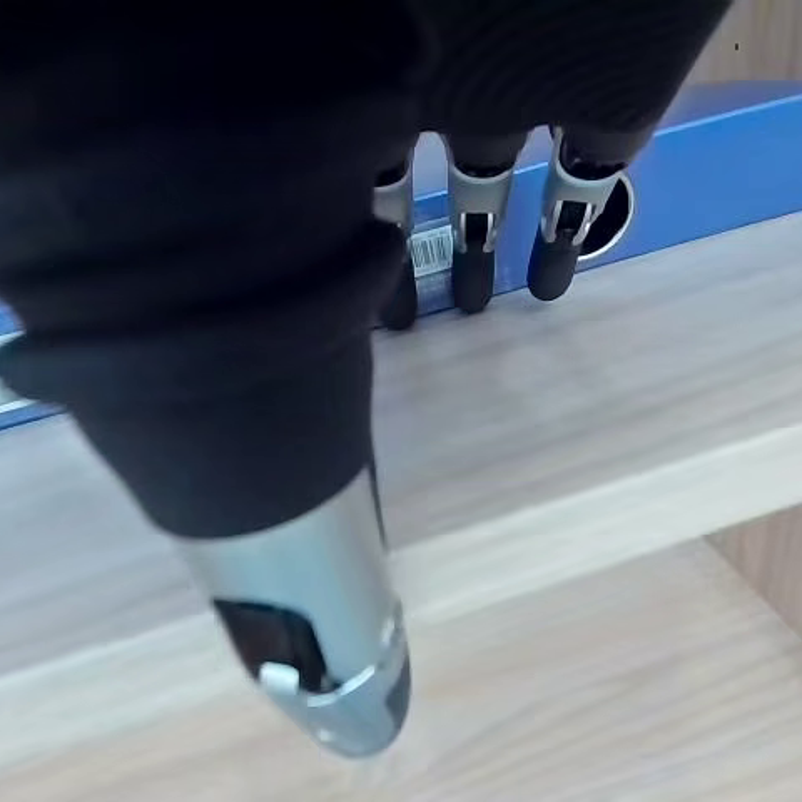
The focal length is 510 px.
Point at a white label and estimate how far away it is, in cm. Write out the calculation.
Pixel: (430, 246)
Edge pixels: (428, 231), (436, 272)
Apparent span = sqrt((436 - 428)^2 + (272 - 231)^2) = 42 px
Actual span: about 1.4 cm
Depth = focal length * actual span / apparent span = 510 * 1.4 / 42 = 17.0 cm
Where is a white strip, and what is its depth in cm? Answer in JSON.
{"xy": [62, 702], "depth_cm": 10.0}
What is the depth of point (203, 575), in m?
0.065
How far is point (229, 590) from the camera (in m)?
0.065
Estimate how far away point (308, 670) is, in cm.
7.1
